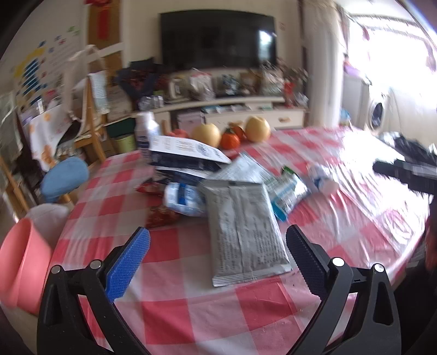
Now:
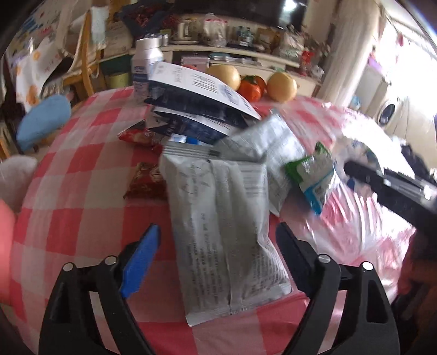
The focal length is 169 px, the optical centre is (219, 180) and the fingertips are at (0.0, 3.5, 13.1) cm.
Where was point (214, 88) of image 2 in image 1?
[192, 149]
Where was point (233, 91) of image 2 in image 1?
[207, 147]
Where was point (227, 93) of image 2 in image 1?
[202, 150]
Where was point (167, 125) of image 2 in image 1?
[166, 177]
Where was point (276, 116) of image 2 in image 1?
[243, 157]
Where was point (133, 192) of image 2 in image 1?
[150, 223]
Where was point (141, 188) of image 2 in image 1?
[155, 219]
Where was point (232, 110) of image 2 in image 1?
[207, 161]
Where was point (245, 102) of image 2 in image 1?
[217, 153]
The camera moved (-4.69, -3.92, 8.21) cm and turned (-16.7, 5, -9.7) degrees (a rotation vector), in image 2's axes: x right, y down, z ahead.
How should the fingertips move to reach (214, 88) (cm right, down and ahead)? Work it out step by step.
In image 1: (192, 149)
Lens distortion: large, but it mostly cancels out here
Corrected for the turn = (192, 149) rotated by (16.7, -5, 9.7) degrees = (184, 86)
Parallax in x = 184 − 214 = -30 px
Pixels from centre = 184 − 219 = -35 px
Depth = (focal length × move right − pixels from centre × move ahead) ÷ parallax = (169 × (-4.69) − (-35) × 8.21) ÷ (-30) = (-792.61 − (-287.35)) ÷ (-30) = -505.26 ÷ (-30) = 16.8 cm
Right of the camera ≈ -0.6 cm
Down from the camera ≈ -10.2 cm
From the fingertips = (right, down, depth) − fingertips = (-0.6, -10.2, 16.8) − (0.0, 3.5, 13.1) = (-0.6, -13.7, 3.7) cm
If I closed now, would that point be between the fingertips? no
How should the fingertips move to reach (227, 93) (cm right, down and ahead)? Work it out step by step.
In image 1: (202, 150)
Lens distortion: small
Corrected for the turn = (202, 150) rotated by (16.7, -5, 9.7) degrees = (195, 90)
Parallax in x = 195 − 227 = -32 px
Pixels from centre = 195 − 219 = -24 px
Depth = (focal length × move right − pixels from centre × move ahead) ÷ parallax = (169 × (-4.69) − (-24) × 8.21) ÷ (-32) = (-792.61 − (-197.04)) ÷ (-32) = -595.57 ÷ (-32) = 18.6 cm
Right of the camera ≈ 1.0 cm
Down from the camera ≈ -10.6 cm
From the fingertips = (right, down, depth) − fingertips = (1.0, -10.6, 18.6) − (0.0, 3.5, 13.1) = (1.0, -14.1, 5.5) cm
If I closed now, would that point be between the fingertips? no
